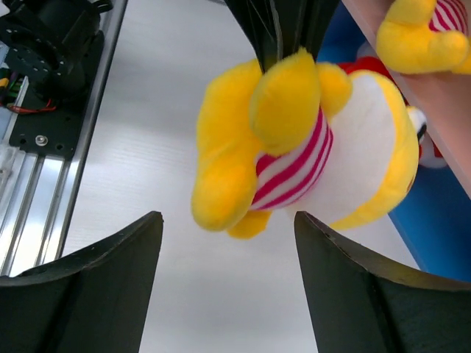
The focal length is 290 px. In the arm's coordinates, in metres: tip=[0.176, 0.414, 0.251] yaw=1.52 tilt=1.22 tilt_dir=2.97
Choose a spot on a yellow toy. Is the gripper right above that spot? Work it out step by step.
Yellow toy: pixel (307, 136)
Going straight down, the gripper lands at: (228, 218)
Error right in the image ≈ 0.028 m
Error up in the image ≈ 0.033 m
Image right, in the arm's axes = (cos(yaw), sin(yaw)) = (cos(1.52), sin(1.52)) = (0.051, 0.999)
Image up, in the arm's axes = (-sin(yaw), cos(yaw)) = (-0.999, 0.051)
Move = error right * image right + error up * image up = 0.028 * (0.051, 0.999) + 0.033 * (-0.999, 0.051) = (-0.032, 0.030) m
New position = tip + move = (0.176, 0.414) + (-0.032, 0.030) = (0.144, 0.444) m
Distance to move = sqrt((-0.032)^2 + 0.030^2) = 0.044 m
Lined up (within 0.02 m)? 0.044 >= 0.02, so no
